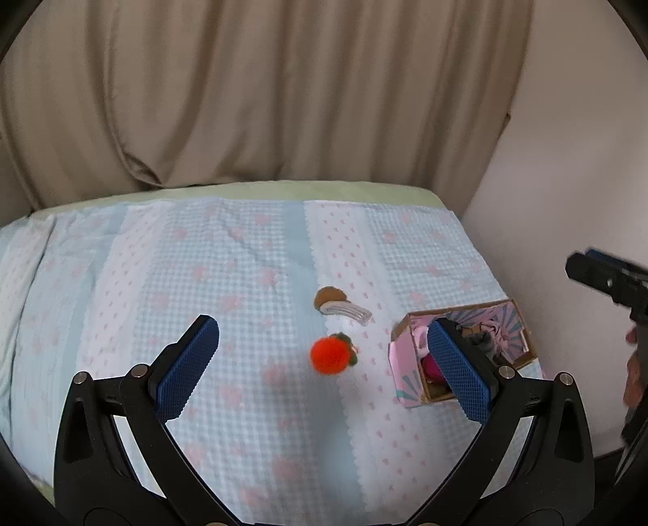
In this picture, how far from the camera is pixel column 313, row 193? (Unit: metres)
Maybe 0.791 metres.
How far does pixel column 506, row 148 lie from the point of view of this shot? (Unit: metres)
Approximately 0.698 metres.
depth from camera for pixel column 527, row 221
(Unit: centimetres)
Looks like 65.4 centimetres.
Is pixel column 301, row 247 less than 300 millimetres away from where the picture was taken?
no
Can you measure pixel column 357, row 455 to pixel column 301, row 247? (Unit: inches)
Straight line: 19.4 inches.
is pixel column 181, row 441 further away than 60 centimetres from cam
no
